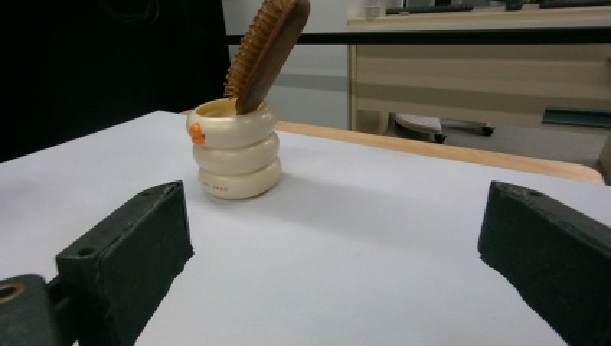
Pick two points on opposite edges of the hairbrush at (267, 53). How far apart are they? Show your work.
Physical size ≈ 4.4 cm
Edge pixels: (243, 40), (283, 63)
Size in pixels = √((283 − 243)² + (63 − 40)²) = 46 px
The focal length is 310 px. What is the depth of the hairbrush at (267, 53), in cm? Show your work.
Depth = focal length × physical size / size in pixels = 310 × 4.4 / 46 = 29.7 cm
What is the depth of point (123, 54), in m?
1.394
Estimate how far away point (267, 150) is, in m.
0.353
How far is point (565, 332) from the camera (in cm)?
6.9
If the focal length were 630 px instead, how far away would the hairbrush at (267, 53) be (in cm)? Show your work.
Depth = focal length × physical size / size in pixels = 630 × 4.4 / 46 = 60.3 cm
